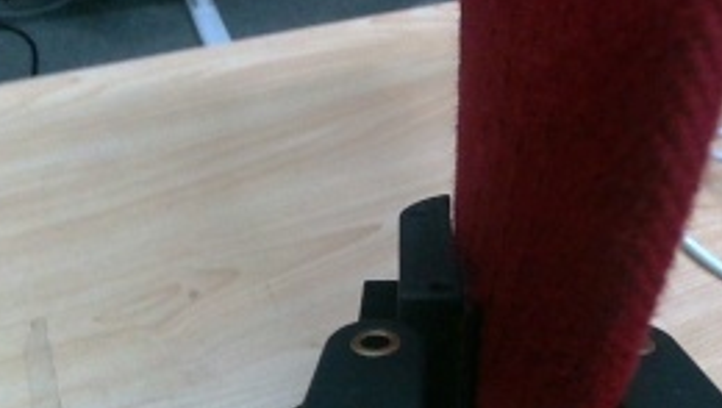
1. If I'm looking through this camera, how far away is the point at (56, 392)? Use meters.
Approximately 0.236 m.
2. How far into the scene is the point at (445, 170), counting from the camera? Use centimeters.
Its depth is about 33.1 cm.
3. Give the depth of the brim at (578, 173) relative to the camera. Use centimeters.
Close to 5.6 cm.
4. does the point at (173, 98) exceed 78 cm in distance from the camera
no
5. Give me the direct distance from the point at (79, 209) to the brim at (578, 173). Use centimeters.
Looks like 29.5 cm.
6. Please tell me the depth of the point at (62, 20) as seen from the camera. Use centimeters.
About 163.0 cm.
